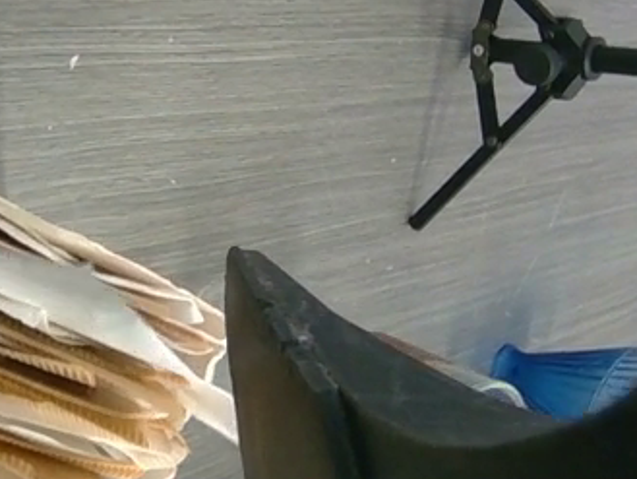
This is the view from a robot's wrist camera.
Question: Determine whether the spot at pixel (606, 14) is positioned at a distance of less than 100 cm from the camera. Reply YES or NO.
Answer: YES

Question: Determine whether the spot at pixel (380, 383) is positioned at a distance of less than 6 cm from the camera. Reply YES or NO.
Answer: NO

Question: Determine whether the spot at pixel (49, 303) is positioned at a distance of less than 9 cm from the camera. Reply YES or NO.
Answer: NO

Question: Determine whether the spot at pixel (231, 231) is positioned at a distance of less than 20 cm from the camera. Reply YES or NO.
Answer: NO

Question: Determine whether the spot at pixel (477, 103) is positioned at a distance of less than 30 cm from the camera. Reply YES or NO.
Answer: NO

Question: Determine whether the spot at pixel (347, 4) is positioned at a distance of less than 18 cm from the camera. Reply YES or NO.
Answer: NO

